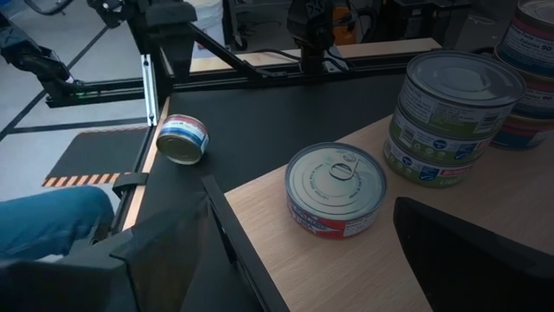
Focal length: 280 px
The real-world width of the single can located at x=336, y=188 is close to 8.2 centimeters.
